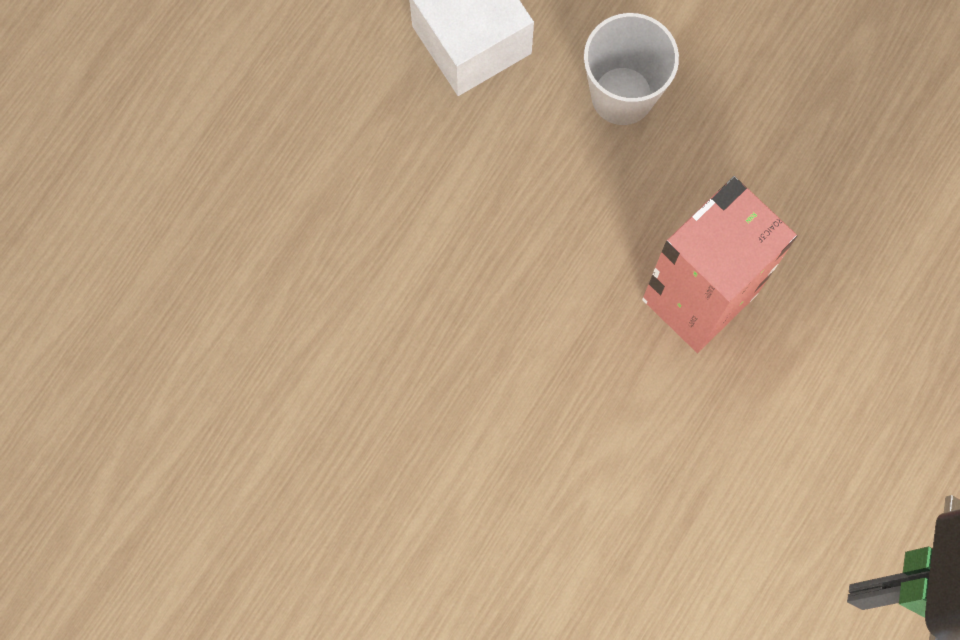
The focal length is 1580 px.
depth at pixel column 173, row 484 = 1.29 metres.
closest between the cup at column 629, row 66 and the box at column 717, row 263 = The box.
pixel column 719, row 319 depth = 1.20 metres.
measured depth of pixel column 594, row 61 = 1.33 metres.
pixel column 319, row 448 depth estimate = 1.30 metres.
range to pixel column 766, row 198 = 1.35 metres.
